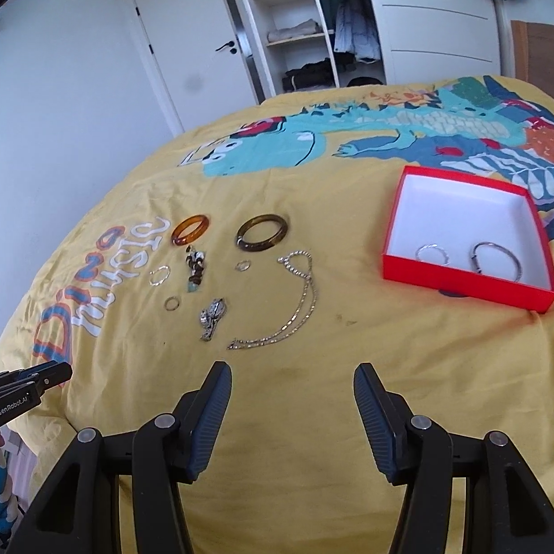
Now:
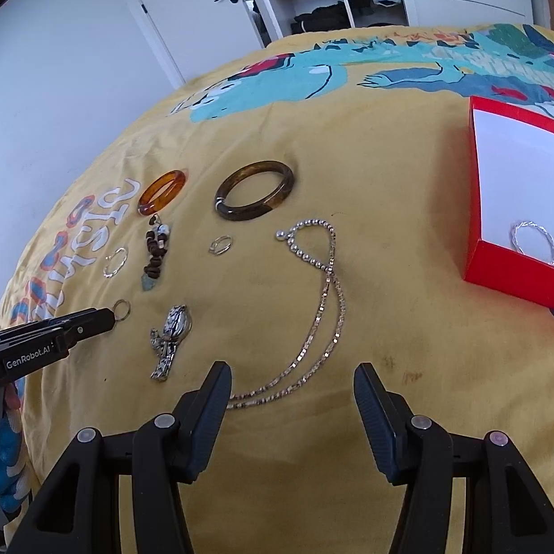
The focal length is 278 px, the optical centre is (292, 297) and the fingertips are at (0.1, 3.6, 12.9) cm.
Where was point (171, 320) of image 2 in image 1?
[213, 306]
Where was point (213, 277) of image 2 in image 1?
[239, 283]
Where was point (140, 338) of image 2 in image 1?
[188, 319]
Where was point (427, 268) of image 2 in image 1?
[363, 274]
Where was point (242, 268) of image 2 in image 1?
[257, 278]
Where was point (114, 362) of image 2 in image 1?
[169, 334]
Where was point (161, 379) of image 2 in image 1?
[207, 339]
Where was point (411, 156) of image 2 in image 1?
[361, 211]
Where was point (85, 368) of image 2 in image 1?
[143, 340]
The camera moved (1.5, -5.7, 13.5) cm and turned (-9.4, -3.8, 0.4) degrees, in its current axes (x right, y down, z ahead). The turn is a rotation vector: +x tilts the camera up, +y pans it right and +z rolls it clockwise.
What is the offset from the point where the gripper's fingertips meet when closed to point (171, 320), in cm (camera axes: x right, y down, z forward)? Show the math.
Same point in image 1: (213, 306)
Lens distortion: too large to triangulate
Depth by eye: about 18.7 cm
Right of the camera: about -8.8 cm
Down from the camera: about 1.6 cm
From the fingertips = (right, down, depth) - fingertips = (-8.8, 1.6, 18.7) - (0.1, 3.6, 12.9) = (-8.9, -2.0, 5.8) cm
Between the fingers? no
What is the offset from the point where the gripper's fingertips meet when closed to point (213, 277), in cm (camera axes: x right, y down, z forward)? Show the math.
Same point in image 1: (239, 283)
Lens distortion: small
Corrected for the turn = (239, 283) rotated by (9.4, 3.8, -0.4) degrees = (257, 237)
Parallax in x = 257 - 213 = 44 px
Pixels from centre = 257 - 292 = -35 px
Depth = (focal length * move right - pixels from centre * move ahead) / parallax = (278 * 1.5 - (-35) * 13.5) / 44 = (417 - (-472.5)) / 44 = 889.5 / 44 = 20.2 cm
Right of the camera: about -5.9 cm
Down from the camera: about -1.5 cm
From the fingertips = (right, down, depth) - fingertips = (-5.9, -1.5, 20.2) - (0.1, 3.6, 12.9) = (-6.0, -5.1, 7.3) cm
Between the fingers? no
